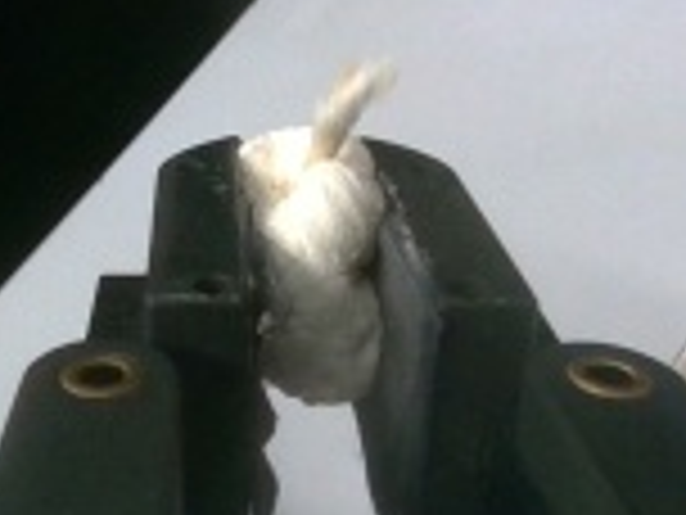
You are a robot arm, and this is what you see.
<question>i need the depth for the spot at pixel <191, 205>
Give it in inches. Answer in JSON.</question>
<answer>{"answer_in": 3.5}</answer>
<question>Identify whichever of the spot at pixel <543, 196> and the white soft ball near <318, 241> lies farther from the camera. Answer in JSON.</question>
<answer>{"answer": "spot at pixel <543, 196>"}</answer>
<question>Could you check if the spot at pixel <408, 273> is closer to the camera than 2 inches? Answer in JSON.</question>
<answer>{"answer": false}</answer>
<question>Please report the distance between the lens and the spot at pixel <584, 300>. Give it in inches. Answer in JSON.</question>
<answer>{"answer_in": 11.3}</answer>
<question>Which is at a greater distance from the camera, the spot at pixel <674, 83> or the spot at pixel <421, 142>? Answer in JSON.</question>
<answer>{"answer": "spot at pixel <421, 142>"}</answer>
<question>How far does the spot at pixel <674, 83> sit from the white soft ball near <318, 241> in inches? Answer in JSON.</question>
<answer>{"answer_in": 9.9}</answer>
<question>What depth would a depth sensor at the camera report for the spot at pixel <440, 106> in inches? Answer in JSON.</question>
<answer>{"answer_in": 14.7}</answer>
